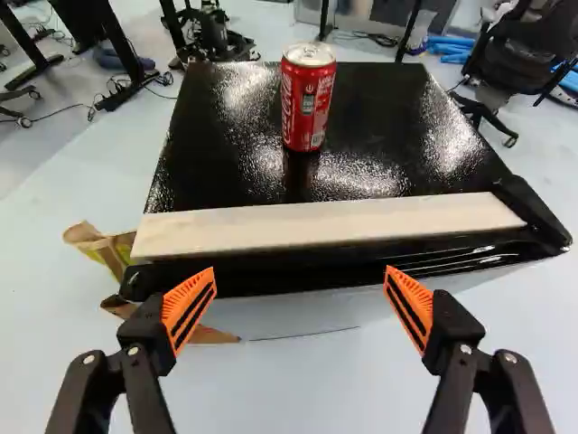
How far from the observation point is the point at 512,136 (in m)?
1.544

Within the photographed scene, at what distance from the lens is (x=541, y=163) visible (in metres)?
1.530

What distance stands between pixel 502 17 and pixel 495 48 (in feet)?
0.509

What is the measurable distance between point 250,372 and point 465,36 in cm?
365.6

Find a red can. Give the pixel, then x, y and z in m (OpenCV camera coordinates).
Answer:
(307, 96), at (0.010, -0.140, 0.231)

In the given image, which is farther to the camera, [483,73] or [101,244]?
[483,73]

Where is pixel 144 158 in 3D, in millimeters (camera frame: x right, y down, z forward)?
(-966, -429, 1351)

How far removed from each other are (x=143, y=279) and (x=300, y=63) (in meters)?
0.254

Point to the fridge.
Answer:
(227, 118)

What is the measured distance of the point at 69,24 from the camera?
1.979 m

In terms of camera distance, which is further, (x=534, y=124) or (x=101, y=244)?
(x=534, y=124)

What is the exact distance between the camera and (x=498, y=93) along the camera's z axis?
4.786ft

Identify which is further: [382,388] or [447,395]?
[382,388]

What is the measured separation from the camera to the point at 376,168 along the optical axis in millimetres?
282

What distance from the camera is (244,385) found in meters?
0.806

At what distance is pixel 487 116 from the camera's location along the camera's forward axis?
1560mm

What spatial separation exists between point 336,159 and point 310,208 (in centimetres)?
9.0

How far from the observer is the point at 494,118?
1551 millimetres

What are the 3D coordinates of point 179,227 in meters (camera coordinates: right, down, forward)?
(-0.121, 0.001, 0.220)
